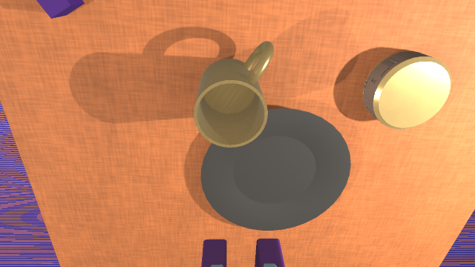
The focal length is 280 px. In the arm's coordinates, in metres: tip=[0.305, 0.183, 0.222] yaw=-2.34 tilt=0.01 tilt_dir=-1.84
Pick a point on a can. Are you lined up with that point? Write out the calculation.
Can: pixel (407, 89)
Going straight down, the gripper lands at: (228, 75)
Gap right in the image ≈ 0.192 m
Gap up in the image ≈ -0.005 m
Image right, in the arm's axes = (cos(yaw), sin(yaw)) = (cos(-2.34), sin(-2.34)) = (-0.696, -0.718)
Image up, in the arm's axes = (-sin(yaw), cos(yaw)) = (0.718, -0.696)
Move = gap right × image right + gap up × image up = 0.192 × (-0.696, -0.718) + (-0.005) × (0.718, -0.696) = (-0.137, -0.134) m
New position = tip + move = (0.305, 0.183) + (-0.137, -0.134) = (0.168, 0.049) m
Length of the move = √((-0.137)² + (-0.134)²) = 0.192 m
Lined up (within 0.02 m)? 0.192 ≥ 0.02, so no
